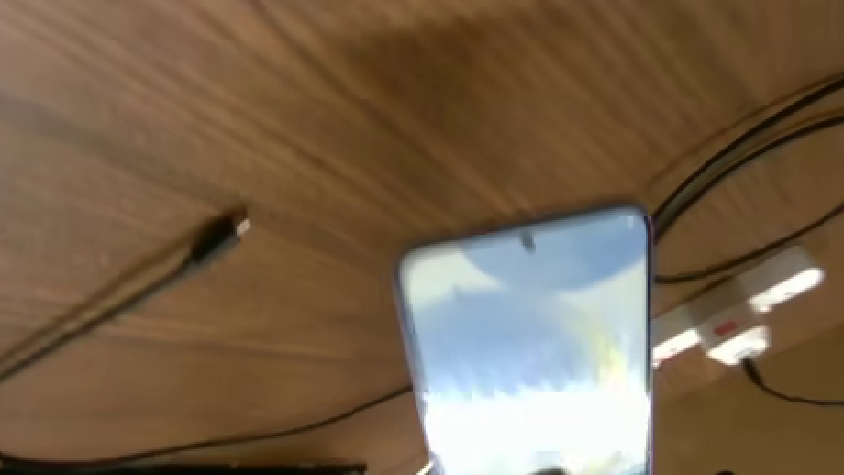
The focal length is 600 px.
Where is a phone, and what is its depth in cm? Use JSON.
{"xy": [521, 296], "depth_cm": 17.0}
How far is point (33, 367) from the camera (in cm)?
29.3
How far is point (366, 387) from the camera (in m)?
0.454
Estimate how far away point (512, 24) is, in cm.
20.0
